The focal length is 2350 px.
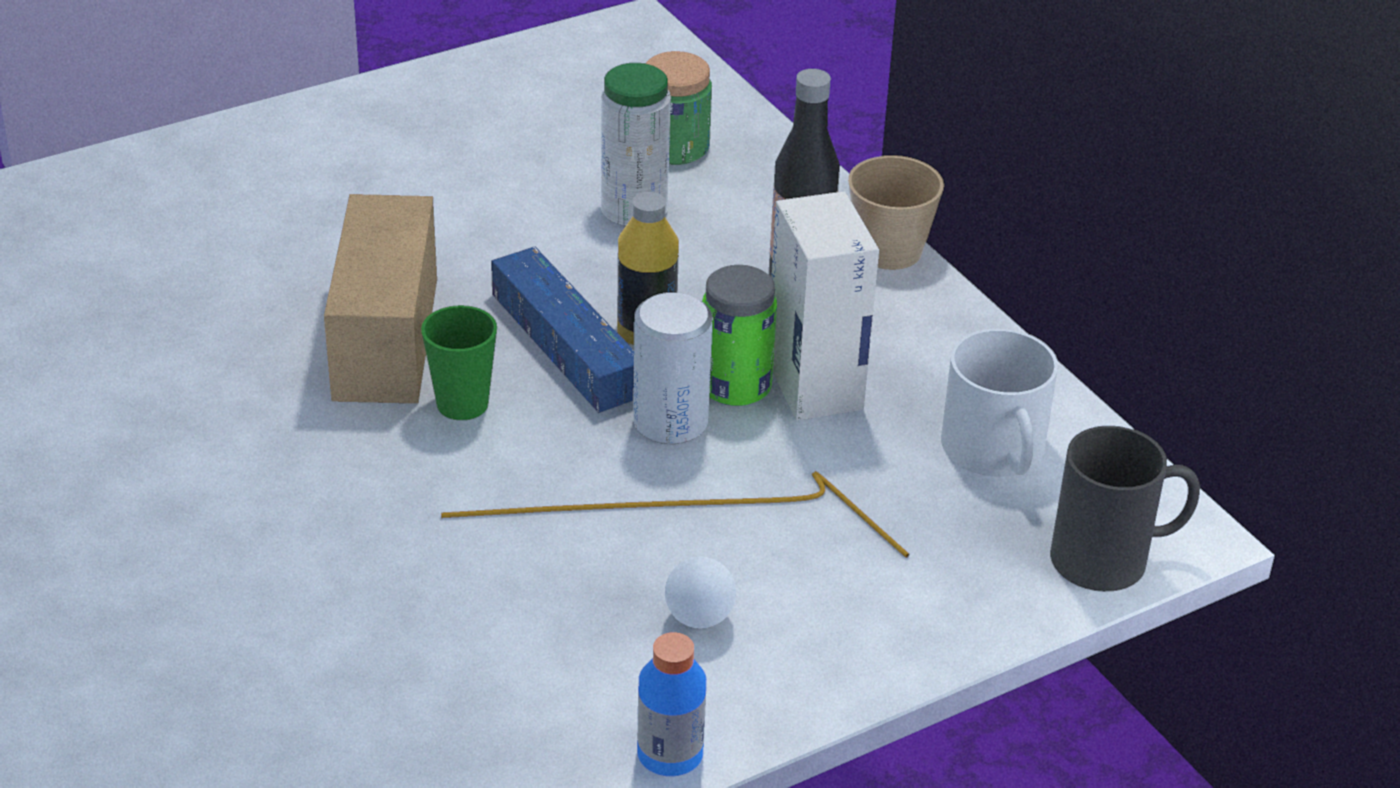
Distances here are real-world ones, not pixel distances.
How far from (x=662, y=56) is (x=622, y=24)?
0.253m

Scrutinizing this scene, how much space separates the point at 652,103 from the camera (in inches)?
87.57

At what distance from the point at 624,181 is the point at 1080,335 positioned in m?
0.721

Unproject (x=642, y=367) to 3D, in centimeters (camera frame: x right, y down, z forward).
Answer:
(-4.9, -2.3, 201.5)

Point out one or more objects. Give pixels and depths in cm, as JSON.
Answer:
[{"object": "mug", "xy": [995, 417], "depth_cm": 199.7}, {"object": "jar", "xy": [633, 137], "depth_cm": 224.0}]

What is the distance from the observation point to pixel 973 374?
207.4 cm

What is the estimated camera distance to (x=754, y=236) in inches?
90.82

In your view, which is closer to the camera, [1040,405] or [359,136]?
[1040,405]

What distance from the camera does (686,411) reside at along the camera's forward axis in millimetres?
2033

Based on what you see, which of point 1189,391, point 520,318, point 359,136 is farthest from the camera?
point 1189,391

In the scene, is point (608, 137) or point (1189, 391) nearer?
point (608, 137)

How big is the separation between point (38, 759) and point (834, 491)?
0.686m

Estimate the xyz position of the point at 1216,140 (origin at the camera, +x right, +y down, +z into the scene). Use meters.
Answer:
(0.533, -0.262, 2.430)

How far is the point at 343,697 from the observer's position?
181.3 centimetres

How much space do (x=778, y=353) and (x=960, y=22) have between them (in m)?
0.811

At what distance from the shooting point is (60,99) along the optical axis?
12.021 feet

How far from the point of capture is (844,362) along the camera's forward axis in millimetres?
2061

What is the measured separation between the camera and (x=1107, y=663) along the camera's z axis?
2.923 metres
